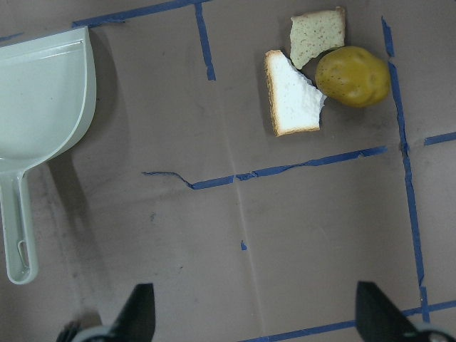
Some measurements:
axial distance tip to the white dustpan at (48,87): 29.5 centimeters
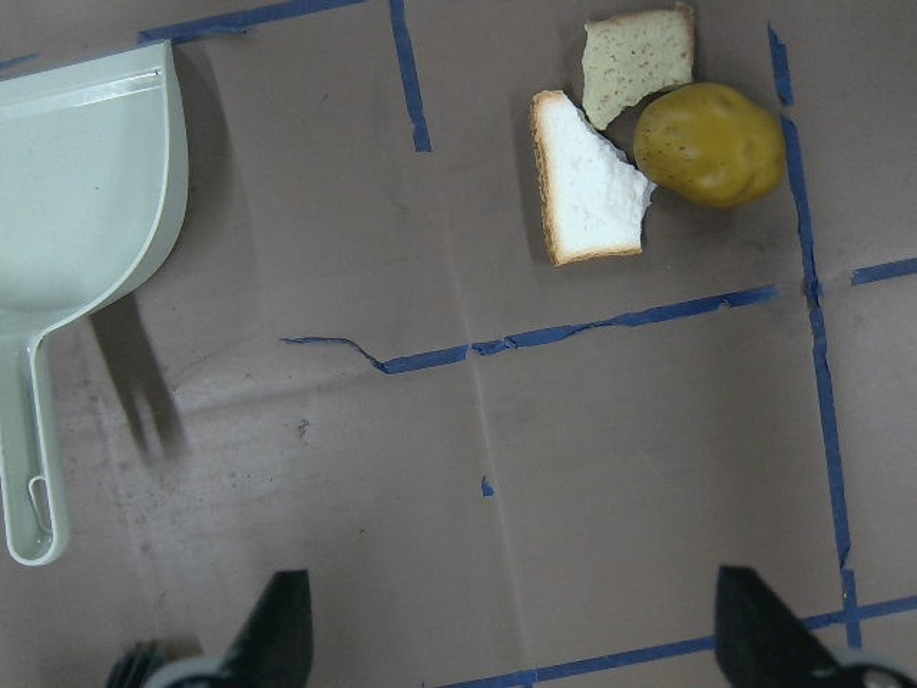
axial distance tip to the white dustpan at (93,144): 28.9 centimeters
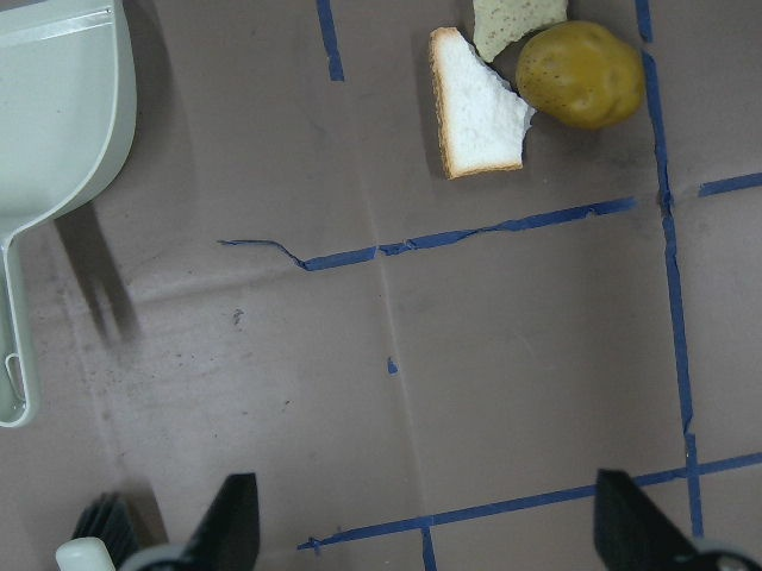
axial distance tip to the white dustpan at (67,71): 27.9 centimeters
